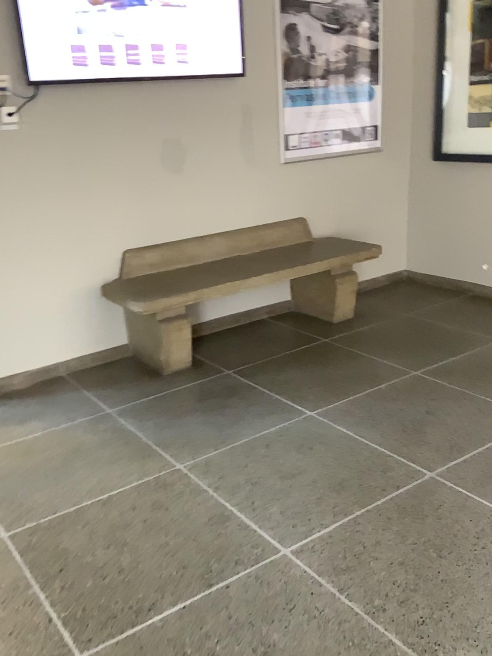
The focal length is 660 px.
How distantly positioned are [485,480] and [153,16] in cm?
277

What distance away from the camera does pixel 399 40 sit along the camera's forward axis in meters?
4.52

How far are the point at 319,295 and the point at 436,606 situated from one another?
254 cm

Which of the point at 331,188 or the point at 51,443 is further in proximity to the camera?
the point at 331,188

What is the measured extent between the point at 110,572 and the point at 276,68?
3117 millimetres

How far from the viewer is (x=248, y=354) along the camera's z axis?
3.73 m

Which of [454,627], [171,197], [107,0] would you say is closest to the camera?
[454,627]

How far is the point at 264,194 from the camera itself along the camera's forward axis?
13.7ft

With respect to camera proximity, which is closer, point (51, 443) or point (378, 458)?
point (378, 458)

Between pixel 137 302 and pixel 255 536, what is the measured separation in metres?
1.64

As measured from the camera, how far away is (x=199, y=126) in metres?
3.81

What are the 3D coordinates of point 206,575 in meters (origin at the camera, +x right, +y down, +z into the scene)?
(-0.12, 0.75, 1.98)

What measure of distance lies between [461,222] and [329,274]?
116cm

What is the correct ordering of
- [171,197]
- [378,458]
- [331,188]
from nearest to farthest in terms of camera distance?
[378,458] < [171,197] < [331,188]

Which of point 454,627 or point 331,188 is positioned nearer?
point 454,627

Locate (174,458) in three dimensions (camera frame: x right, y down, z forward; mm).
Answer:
(-288, 532, 2660)

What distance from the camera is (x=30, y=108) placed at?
127 inches

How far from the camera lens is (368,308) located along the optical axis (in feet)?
14.4

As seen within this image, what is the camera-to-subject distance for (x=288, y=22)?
3.98 m

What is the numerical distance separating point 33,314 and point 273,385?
133cm

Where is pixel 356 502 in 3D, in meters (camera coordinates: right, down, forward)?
(0.39, 0.61, 2.31)

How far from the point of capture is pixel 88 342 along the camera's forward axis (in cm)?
373

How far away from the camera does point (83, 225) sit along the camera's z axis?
354 cm
